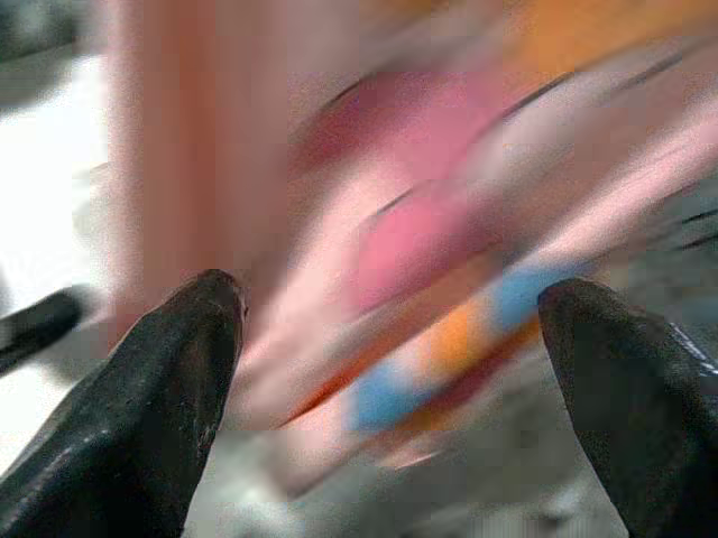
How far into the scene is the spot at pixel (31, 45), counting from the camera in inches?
36.2 inches
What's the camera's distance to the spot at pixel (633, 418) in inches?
2.8 inches
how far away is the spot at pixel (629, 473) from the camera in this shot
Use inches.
2.9 inches
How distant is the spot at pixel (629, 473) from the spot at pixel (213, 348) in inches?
2.8 inches
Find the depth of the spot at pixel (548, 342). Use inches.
4.0 inches
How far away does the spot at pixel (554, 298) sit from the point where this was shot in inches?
3.8 inches
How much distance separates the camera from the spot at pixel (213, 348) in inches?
3.0 inches
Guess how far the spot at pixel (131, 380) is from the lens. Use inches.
2.4 inches
